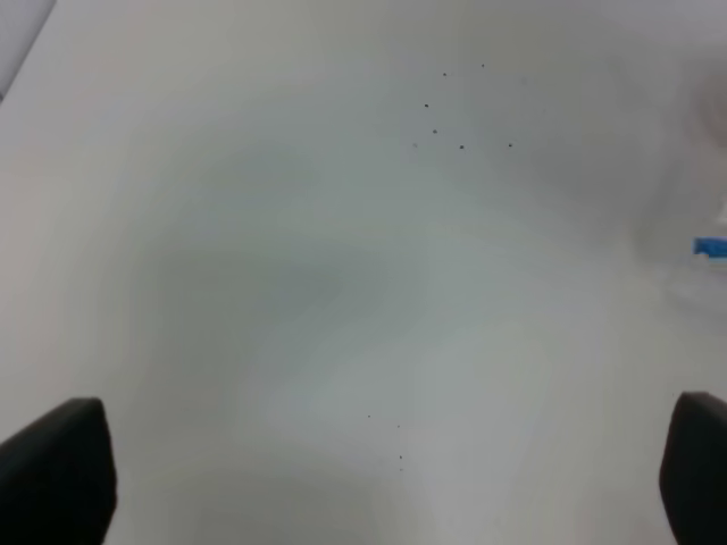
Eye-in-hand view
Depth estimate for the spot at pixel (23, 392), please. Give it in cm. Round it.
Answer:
41
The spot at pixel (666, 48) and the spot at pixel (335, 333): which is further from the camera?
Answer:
spot at pixel (666, 48)
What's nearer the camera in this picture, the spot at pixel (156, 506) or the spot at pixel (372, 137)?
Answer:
spot at pixel (156, 506)
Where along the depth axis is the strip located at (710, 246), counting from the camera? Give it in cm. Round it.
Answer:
45
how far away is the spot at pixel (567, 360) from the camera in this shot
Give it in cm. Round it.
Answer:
41
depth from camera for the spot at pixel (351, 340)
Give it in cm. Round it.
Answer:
43
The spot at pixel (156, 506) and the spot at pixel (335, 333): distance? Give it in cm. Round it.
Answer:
14
